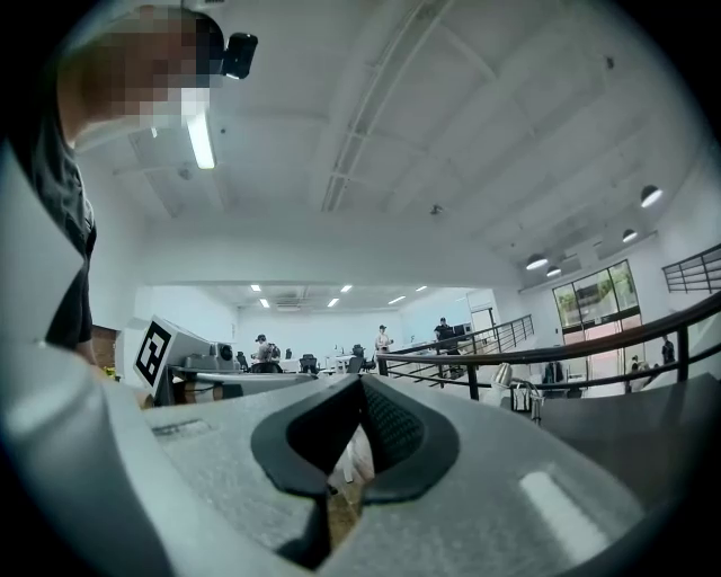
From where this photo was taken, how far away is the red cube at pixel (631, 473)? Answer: I can't see the red cube here.
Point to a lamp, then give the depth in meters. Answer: (504, 378), 0.32 meters
